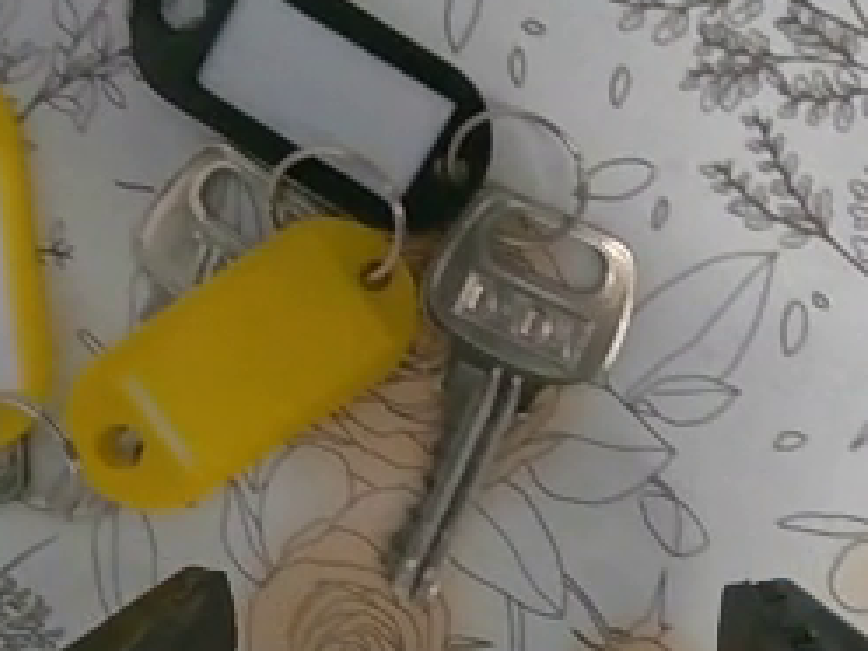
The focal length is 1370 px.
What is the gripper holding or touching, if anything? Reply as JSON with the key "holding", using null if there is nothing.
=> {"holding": null}
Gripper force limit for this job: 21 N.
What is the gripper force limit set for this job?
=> The gripper force limit for this job is 21 N.
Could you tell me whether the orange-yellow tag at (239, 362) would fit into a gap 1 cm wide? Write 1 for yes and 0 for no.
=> 0
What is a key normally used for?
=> Opening and closing locks
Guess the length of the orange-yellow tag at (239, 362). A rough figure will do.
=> Roughly 4 cm.
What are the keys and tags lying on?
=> They are lying on a pale surface printed with flowers and leaves.
